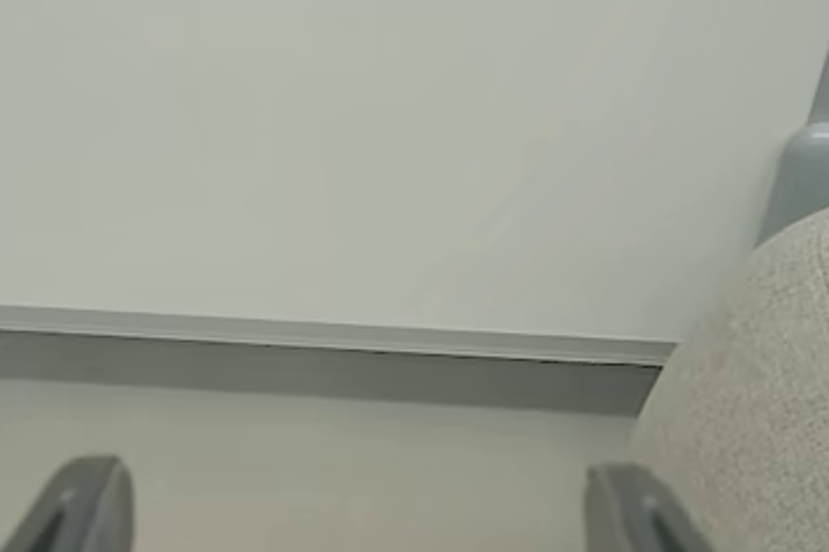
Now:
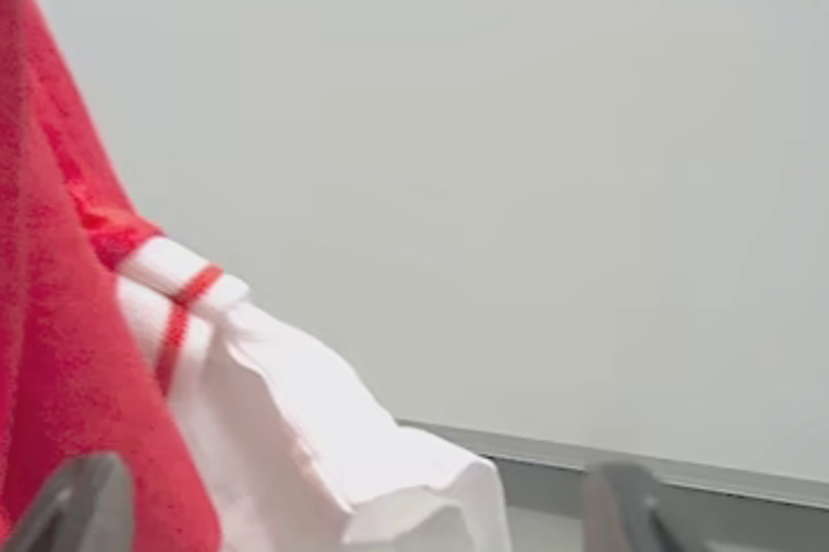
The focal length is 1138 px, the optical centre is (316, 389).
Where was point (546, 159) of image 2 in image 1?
[55, 11]
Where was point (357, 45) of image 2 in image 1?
out of view
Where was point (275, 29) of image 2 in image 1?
out of view
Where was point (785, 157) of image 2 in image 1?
out of view
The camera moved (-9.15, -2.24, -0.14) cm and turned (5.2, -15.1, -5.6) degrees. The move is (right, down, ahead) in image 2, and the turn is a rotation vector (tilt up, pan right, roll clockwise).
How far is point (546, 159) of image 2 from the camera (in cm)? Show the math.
Same point in image 1: (55, 11)
Lens distortion: small
Corrected for the turn = (55, 11) rotated by (-5.2, 15.1, 5.6) degrees = (393, 121)
Parallax in x = 393 − 546 = -153 px
Pixels from centre = 393 − 316 = 77 px
Depth = (focal length × move right − pixels from centre × move ahead) ÷ parallax = (1138 × (-9.15) − 77 × (-0.14)) ÷ (-153) = (-10412.7 − (-10.78)) ÷ (-153) = -10401.92 ÷ (-153) = 68.0 cm
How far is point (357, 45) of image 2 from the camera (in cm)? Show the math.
Same point in image 1: out of view, so can't triangulate
Depth ≈ 68.2 cm
